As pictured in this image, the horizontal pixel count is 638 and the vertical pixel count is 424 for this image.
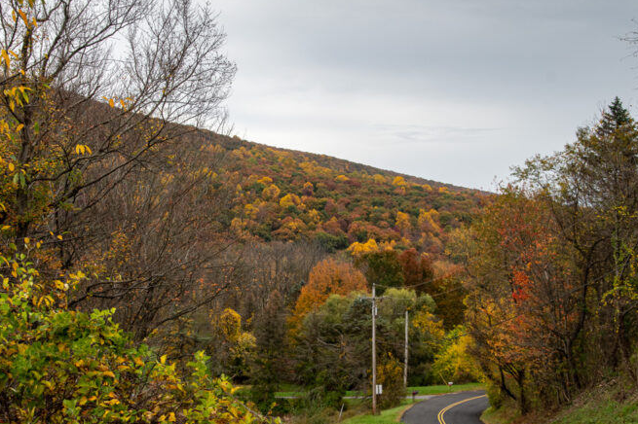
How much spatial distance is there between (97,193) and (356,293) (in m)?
37.7

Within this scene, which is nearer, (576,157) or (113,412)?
(113,412)

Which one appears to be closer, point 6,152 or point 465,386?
point 6,152

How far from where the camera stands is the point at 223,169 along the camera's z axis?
1539 centimetres

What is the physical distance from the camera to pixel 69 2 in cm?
940

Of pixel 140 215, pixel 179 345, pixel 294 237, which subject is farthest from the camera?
pixel 294 237

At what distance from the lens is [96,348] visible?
149 inches

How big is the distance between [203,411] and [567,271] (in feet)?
71.8

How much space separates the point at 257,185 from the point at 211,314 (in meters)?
9.26

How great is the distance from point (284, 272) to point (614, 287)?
145ft

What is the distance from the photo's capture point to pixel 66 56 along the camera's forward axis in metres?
9.61

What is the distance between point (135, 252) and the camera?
41.8ft

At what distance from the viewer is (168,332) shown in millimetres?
15977

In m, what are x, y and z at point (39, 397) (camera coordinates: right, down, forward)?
(-2.17, 1.44, 3.80)

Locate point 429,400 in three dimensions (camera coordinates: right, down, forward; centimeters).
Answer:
(876, 1502, 3883)

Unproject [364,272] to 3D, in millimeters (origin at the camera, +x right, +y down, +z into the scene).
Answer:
(5806, 7744, 62050)

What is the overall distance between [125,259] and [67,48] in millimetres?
4941

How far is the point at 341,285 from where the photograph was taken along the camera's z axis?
2217 inches

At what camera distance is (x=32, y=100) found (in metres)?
8.74

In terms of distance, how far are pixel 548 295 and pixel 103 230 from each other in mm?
18364

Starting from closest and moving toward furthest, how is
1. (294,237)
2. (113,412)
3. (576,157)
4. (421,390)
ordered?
(113,412) → (576,157) → (421,390) → (294,237)

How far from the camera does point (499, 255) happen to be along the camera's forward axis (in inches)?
1024
